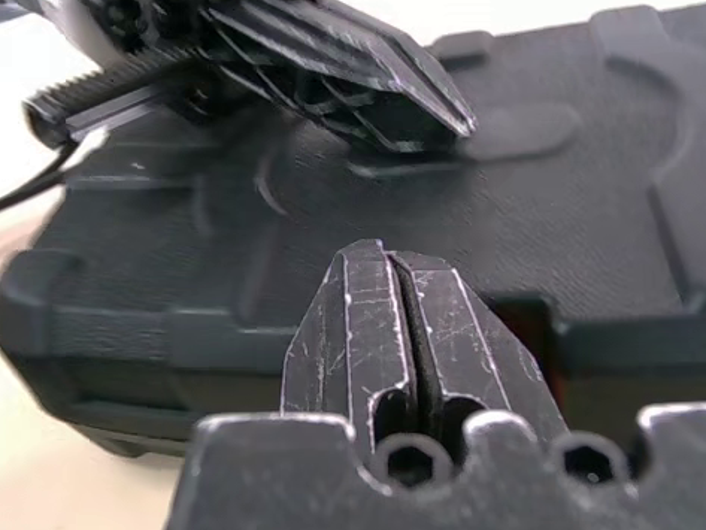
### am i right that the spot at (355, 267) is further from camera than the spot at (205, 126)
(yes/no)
no

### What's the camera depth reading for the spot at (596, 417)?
about 11.1 centimeters

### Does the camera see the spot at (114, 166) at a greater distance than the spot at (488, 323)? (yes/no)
yes

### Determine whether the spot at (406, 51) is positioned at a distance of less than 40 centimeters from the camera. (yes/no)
yes

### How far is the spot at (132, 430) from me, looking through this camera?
about 14.6 centimeters

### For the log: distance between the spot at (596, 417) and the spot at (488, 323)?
about 5.1 centimeters

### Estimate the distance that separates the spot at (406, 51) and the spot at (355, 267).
about 8.5 centimeters

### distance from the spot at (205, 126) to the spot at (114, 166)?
about 3.0 centimeters

